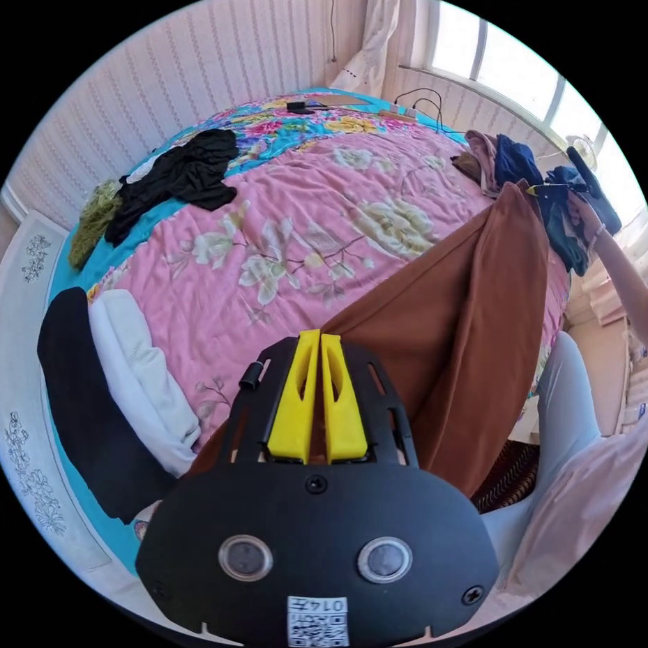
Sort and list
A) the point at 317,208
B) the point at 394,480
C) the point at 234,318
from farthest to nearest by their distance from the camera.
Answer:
the point at 317,208
the point at 234,318
the point at 394,480

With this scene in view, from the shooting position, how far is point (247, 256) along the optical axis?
35.0cm

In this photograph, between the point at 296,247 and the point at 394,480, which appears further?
the point at 296,247

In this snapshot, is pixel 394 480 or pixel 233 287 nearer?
pixel 394 480

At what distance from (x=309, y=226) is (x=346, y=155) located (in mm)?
302

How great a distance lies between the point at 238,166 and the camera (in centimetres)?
45.9

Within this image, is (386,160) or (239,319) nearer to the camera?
(239,319)

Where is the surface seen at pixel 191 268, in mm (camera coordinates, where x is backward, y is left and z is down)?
(-333, 265, -112)

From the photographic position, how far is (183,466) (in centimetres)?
18.8

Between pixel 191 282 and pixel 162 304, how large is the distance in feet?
0.253

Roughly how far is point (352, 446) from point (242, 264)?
363 mm

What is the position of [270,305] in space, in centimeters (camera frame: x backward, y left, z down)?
(-31.8, 8.8, -3.2)

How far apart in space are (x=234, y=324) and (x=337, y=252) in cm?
22.6

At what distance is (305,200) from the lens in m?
0.383

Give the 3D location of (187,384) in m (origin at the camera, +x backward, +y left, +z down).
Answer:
(-0.269, 0.228, 0.099)

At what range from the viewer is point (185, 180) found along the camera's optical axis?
0.422 meters

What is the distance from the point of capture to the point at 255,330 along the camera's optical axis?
0.302m

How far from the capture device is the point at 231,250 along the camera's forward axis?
0.351 meters

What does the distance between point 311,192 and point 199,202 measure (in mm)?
303

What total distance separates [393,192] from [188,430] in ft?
2.060

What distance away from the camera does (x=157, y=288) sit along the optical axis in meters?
0.320

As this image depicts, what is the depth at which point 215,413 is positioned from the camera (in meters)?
0.255

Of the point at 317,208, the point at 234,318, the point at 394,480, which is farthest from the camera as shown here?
the point at 317,208
